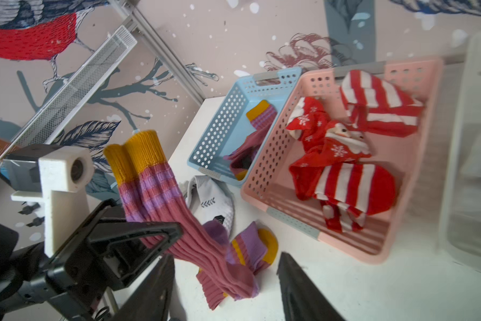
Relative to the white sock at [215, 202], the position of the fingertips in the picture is lower.
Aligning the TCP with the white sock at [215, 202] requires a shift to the left.
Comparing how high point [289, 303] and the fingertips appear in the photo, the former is lower.
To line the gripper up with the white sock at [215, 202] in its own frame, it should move 24 mm left and 201 mm down.
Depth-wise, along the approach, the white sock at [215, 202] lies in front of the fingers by 291 mm.
